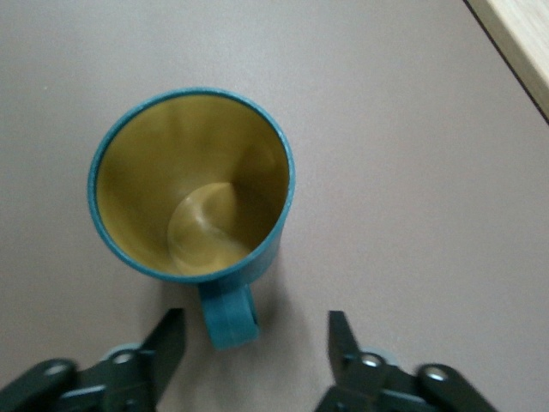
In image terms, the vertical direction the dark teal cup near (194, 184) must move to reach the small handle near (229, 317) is down.
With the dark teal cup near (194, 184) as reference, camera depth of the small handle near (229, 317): closer.
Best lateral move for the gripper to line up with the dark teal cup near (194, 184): left.
